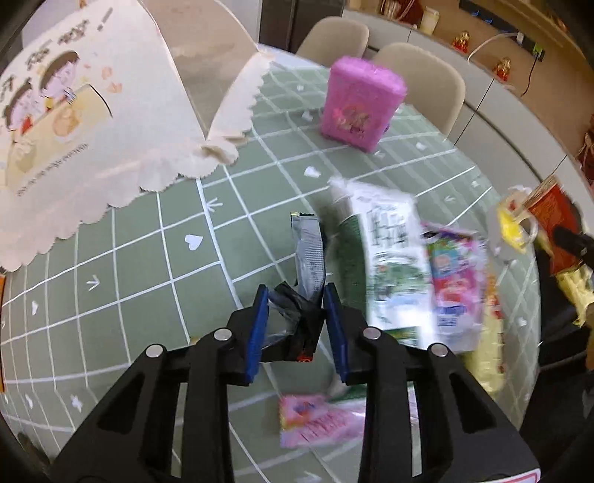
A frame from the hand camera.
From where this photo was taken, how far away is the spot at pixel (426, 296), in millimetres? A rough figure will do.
~128 millimetres
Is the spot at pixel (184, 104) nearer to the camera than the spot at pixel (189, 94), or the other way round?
the spot at pixel (184, 104)
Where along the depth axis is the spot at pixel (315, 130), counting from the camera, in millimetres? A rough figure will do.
~255 millimetres
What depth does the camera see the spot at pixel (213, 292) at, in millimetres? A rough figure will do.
~144 millimetres
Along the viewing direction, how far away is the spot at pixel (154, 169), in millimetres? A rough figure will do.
~180 millimetres
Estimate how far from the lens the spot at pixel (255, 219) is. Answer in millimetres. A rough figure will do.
~179 millimetres
